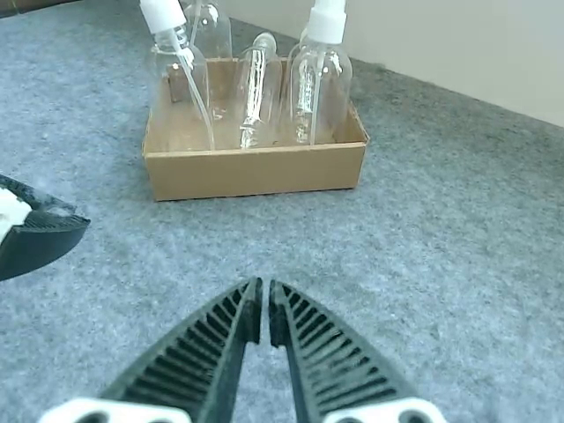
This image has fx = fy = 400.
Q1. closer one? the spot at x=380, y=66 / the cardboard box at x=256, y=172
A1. The cardboard box at x=256, y=172.

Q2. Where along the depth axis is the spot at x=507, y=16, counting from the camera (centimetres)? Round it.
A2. The depth is 37 centimetres.

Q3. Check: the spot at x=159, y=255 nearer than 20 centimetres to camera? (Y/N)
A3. N.

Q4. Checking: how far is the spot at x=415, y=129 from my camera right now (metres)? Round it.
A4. The camera is 0.37 metres from the spot at x=415, y=129.

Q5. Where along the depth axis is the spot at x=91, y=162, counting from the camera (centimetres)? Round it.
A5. 32 centimetres or so.

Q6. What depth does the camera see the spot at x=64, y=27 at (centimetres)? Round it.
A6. It's roughly 52 centimetres from the lens.

